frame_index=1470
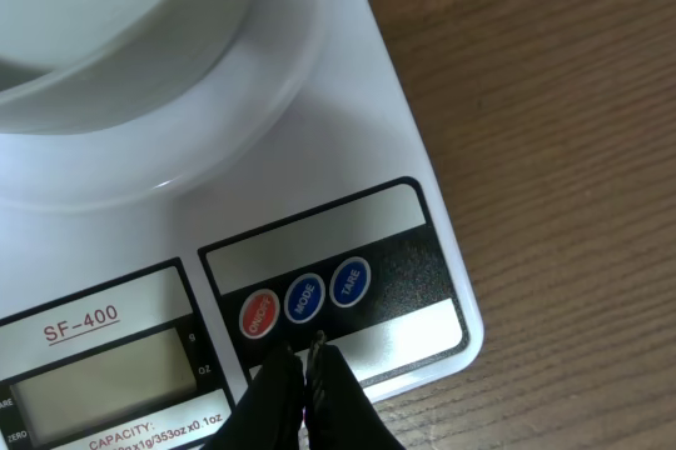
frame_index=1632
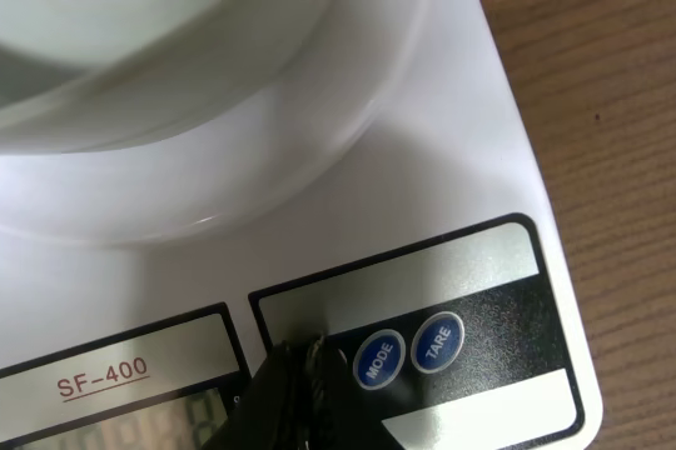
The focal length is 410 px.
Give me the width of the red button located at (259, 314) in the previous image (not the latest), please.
1.1cm.
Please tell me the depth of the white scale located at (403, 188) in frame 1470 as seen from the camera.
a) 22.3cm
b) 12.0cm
b
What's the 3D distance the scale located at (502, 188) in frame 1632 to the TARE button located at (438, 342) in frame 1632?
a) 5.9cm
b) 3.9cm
b
